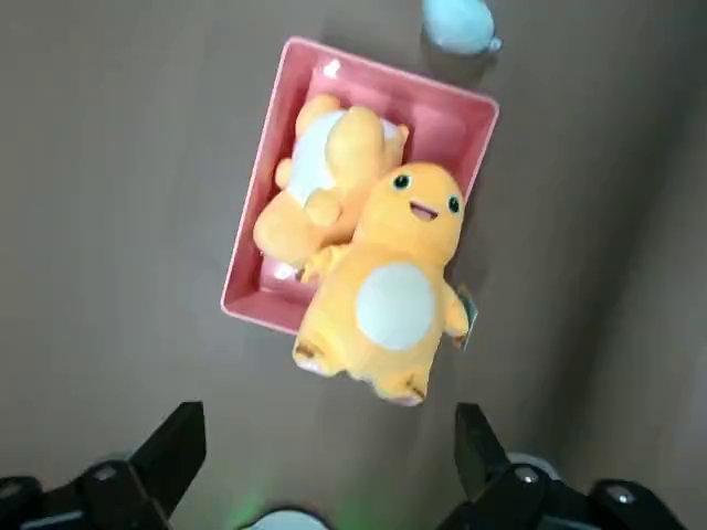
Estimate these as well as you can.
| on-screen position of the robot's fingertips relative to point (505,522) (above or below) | above |
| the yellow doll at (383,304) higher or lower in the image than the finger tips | higher |
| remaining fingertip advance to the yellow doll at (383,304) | 24.7 cm |
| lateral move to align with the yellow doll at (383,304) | 3.1 cm to the right |
